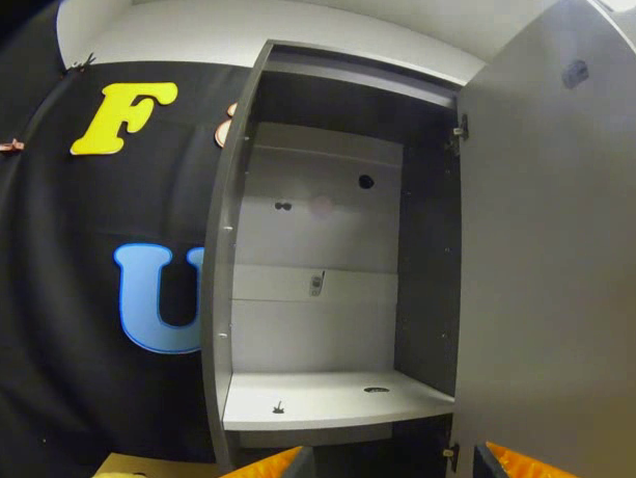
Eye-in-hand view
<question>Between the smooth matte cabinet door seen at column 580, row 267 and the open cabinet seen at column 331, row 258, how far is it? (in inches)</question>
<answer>The actual distance between the open cabinet seen at column 331, row 258 and the smooth matte cabinet door seen at column 580, row 267 is close to 20.6 in.</answer>
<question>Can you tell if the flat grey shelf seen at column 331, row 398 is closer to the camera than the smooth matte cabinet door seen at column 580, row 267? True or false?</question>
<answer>False.</answer>
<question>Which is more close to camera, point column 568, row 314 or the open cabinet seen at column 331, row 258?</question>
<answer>Between point column 568, row 314 and the open cabinet seen at column 331, row 258, the one closer to the camera is point column 568, row 314.</answer>
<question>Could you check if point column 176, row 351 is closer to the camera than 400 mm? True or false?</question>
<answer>False.</answer>
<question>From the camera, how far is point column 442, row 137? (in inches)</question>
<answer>The z-distance from the camera to point column 442, row 137 is 23.2 in.</answer>
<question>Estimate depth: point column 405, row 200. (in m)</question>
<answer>The depth of point column 405, row 200 is 0.752 m.</answer>
